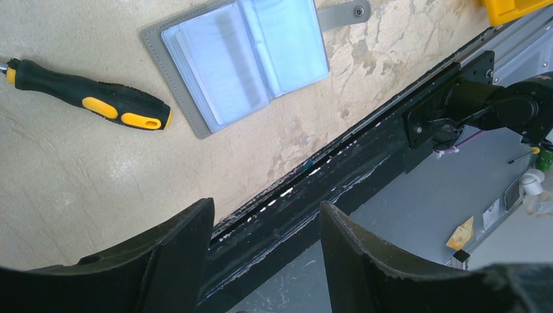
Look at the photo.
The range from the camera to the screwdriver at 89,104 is 7.8 in.
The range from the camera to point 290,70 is 10.9 in.
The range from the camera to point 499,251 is 30.5 in.
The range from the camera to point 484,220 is 28.3 in.
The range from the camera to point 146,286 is 2.7 in.
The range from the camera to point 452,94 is 16.1 in.
